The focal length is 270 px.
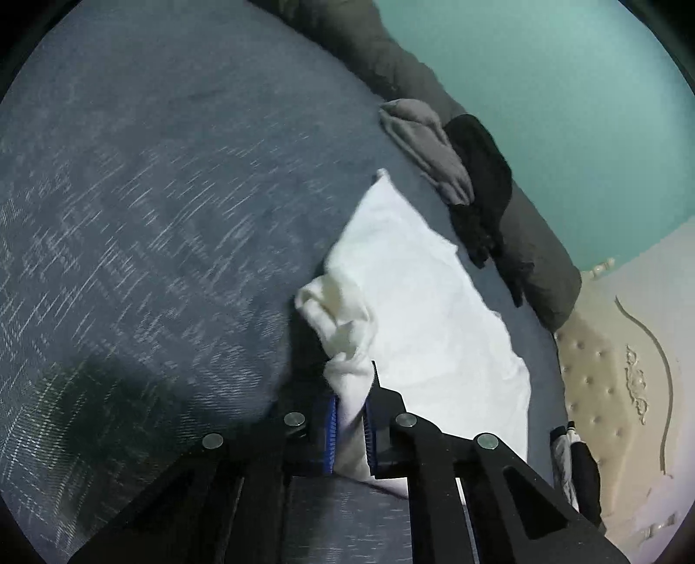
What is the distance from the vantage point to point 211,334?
11.3cm

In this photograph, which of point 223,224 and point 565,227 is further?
point 565,227

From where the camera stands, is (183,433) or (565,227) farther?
(565,227)

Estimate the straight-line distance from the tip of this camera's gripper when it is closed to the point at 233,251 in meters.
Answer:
0.085

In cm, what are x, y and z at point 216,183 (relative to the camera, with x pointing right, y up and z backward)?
(-8.0, 6.9, -14.1)

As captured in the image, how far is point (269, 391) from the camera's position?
0.124 meters

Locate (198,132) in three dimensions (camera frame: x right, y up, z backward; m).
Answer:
(-0.104, 0.114, -0.142)

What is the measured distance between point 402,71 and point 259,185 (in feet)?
2.338

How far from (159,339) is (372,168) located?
326 mm

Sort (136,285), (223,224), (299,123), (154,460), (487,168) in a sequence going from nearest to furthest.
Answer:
(154,460)
(136,285)
(223,224)
(299,123)
(487,168)

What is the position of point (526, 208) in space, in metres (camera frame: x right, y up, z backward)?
(0.702, 0.338, -0.837)

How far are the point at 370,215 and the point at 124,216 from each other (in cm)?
21.1

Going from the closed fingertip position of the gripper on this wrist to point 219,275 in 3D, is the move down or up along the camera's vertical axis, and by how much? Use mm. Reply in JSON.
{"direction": "up", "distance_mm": 45}

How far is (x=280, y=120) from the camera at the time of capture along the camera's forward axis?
8.73 inches

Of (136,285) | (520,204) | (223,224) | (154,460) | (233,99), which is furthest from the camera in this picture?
(520,204)

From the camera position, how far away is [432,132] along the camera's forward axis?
528 millimetres

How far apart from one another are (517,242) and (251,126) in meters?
0.969

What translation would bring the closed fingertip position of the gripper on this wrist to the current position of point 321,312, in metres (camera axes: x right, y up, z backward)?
(-0.012, 0.026, -0.006)

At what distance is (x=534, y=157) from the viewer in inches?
31.56

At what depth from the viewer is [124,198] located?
94 mm

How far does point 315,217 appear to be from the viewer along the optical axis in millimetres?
200

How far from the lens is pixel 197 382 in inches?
3.92

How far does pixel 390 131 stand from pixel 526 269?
76.4 centimetres

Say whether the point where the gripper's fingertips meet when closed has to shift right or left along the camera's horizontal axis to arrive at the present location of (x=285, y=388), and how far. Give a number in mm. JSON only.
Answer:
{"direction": "left", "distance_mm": 32}

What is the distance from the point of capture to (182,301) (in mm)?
107

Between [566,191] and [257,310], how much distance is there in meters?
1.374

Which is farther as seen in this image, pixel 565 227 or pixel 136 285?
pixel 565 227
